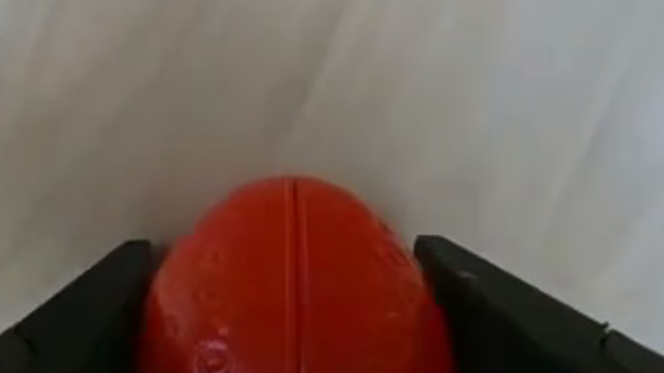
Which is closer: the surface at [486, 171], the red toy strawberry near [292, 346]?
red toy strawberry near [292, 346]
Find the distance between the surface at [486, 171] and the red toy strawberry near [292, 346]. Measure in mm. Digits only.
56
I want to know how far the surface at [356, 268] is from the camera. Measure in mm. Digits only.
84
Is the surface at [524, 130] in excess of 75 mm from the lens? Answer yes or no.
Yes.
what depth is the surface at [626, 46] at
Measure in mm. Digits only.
121
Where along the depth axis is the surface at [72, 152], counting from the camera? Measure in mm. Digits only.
101
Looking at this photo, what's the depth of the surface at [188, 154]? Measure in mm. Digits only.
106
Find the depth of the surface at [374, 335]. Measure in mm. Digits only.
80
